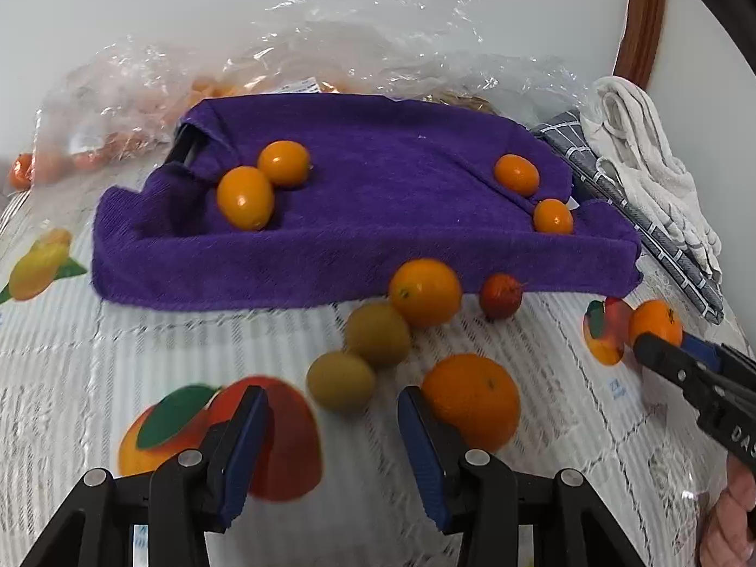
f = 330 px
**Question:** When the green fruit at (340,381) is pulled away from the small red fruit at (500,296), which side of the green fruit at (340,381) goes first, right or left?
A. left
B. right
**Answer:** A. left

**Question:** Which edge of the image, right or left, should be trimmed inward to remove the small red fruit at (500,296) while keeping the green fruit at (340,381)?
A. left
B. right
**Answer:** B. right

